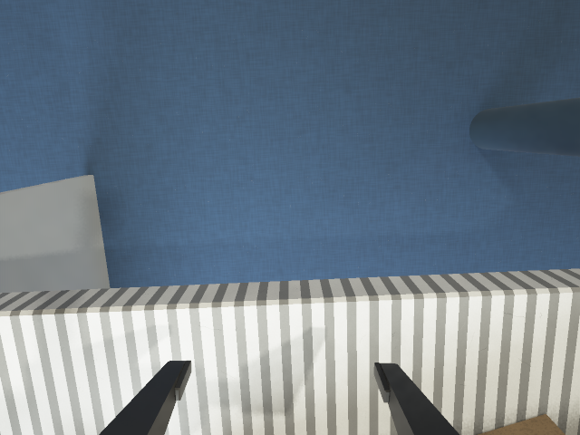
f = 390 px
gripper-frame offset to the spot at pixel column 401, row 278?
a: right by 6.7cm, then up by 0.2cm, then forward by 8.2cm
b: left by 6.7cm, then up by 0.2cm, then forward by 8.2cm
a: right by 6.7cm, then up by 0.2cm, then forward by 8.2cm
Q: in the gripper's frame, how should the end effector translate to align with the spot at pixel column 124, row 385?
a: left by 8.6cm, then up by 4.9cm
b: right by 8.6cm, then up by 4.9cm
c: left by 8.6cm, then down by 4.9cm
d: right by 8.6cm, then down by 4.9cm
c: left by 8.6cm, then down by 4.9cm
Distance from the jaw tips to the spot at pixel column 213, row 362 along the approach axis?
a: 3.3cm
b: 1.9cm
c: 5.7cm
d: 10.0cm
c: 5.7cm
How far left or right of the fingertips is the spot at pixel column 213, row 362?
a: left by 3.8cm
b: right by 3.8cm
a: left by 3.8cm
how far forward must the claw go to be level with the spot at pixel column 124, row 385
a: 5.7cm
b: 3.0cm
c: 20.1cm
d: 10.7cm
a: 5.7cm
